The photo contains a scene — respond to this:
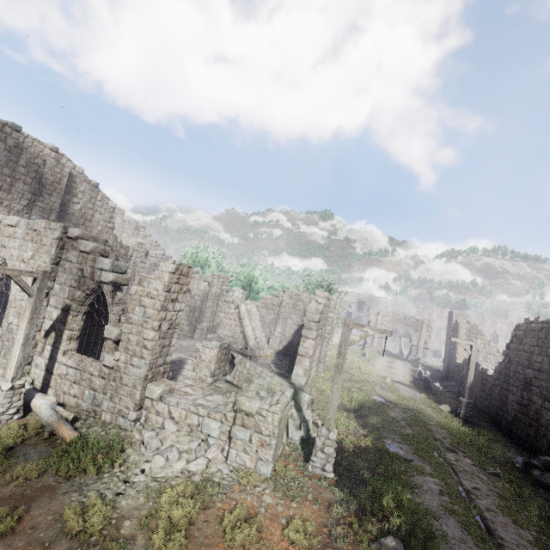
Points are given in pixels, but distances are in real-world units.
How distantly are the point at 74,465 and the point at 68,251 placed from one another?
7.97 metres

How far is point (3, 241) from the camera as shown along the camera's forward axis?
39.9 feet

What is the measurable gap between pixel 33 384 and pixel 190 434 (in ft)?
23.2

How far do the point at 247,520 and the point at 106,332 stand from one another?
7.57 meters

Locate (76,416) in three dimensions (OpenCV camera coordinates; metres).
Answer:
(-6.78, 4.82, 9.37)

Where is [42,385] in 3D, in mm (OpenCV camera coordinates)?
(-8889, 4223, 10516)

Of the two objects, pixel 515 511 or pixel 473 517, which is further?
pixel 515 511

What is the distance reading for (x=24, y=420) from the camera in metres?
8.71

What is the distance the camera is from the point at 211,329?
24375mm

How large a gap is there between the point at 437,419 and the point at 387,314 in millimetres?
24694

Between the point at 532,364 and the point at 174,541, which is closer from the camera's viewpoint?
the point at 174,541

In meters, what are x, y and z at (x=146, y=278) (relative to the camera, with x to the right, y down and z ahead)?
(-4.49, 0.11, 9.61)

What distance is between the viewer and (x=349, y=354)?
32.2m

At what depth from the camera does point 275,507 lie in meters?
6.73

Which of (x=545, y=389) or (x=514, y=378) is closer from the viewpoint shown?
(x=545, y=389)

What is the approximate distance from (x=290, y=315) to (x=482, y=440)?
57.2 ft

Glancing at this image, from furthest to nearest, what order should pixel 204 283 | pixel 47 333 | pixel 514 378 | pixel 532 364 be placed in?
1. pixel 204 283
2. pixel 514 378
3. pixel 532 364
4. pixel 47 333

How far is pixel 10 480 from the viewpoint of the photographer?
616cm

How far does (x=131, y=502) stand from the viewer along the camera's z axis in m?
6.09

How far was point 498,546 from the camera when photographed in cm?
690

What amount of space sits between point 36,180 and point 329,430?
76.6 ft

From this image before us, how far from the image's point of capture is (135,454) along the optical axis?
7645 mm

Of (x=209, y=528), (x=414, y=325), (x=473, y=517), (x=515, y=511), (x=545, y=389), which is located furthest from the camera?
(x=414, y=325)
